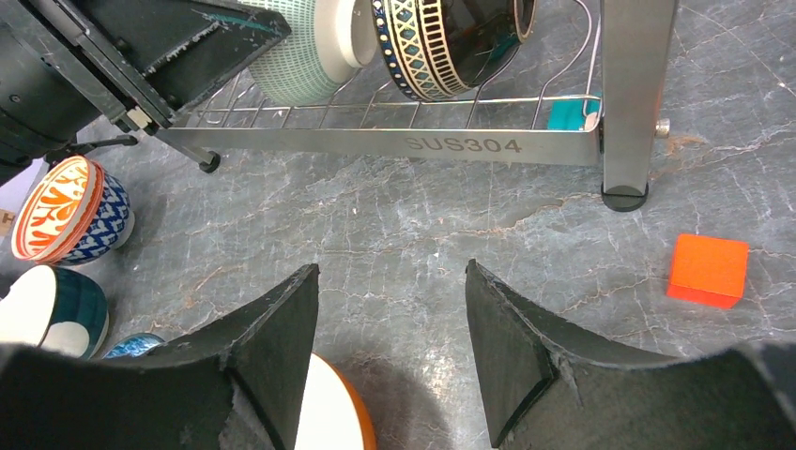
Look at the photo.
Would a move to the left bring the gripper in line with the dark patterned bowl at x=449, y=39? no
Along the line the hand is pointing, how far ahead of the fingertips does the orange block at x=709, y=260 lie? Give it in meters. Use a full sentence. The along-axis distance from the fingertips to the orange block at x=709, y=260 works out to 0.019 m.
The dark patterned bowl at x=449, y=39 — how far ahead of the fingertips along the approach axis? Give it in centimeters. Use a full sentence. Ignoring sideways offset, the dark patterned bowl at x=449, y=39 is ahead of the fingertips along the gripper's axis by 10.8 cm.
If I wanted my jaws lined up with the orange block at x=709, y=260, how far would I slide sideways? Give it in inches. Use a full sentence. The lateral move that lines the hand up with the orange block at x=709, y=260 is 5.5 in to the right.
